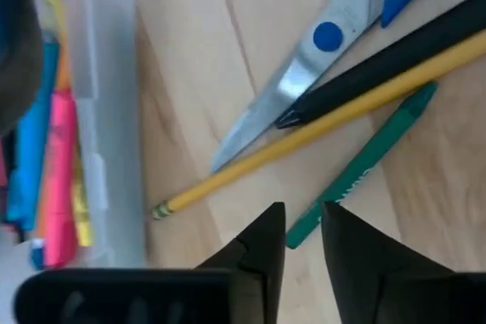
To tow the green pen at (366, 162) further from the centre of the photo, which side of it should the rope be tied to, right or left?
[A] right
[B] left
A
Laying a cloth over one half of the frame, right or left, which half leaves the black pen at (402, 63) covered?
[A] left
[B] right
B
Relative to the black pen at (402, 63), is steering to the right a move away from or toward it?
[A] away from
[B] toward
B
